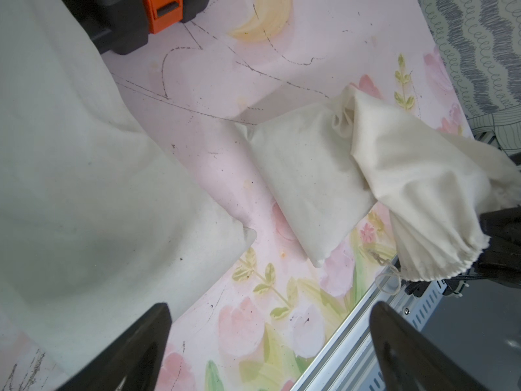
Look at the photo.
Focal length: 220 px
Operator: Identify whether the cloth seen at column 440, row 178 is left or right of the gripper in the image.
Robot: right
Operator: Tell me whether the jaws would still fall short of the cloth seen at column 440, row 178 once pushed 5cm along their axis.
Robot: yes
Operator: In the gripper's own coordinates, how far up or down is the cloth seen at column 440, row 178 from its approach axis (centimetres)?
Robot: up: 2.3
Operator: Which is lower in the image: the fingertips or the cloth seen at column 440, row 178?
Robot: the fingertips
